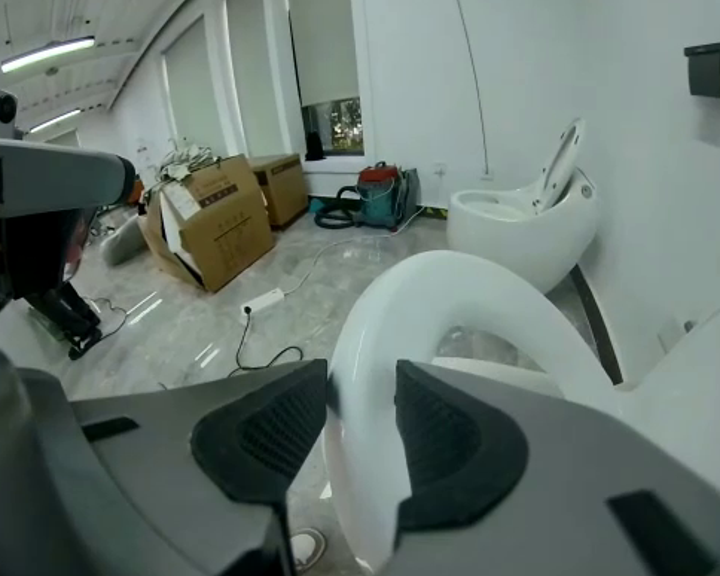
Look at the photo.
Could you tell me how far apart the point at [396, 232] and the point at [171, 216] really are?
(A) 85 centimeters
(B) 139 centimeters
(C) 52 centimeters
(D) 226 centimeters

B

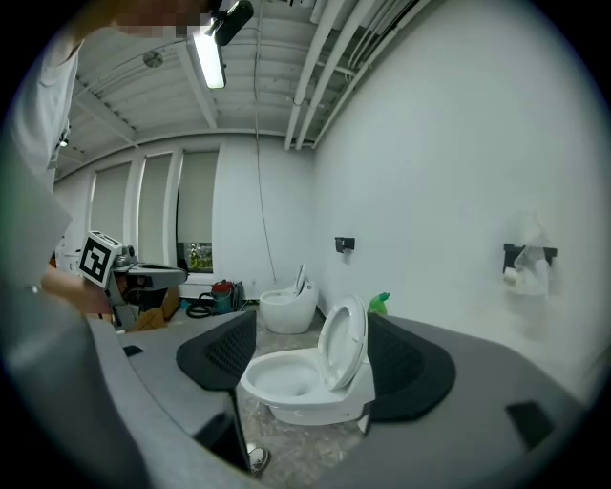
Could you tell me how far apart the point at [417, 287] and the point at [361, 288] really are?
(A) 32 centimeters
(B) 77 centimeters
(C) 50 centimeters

C

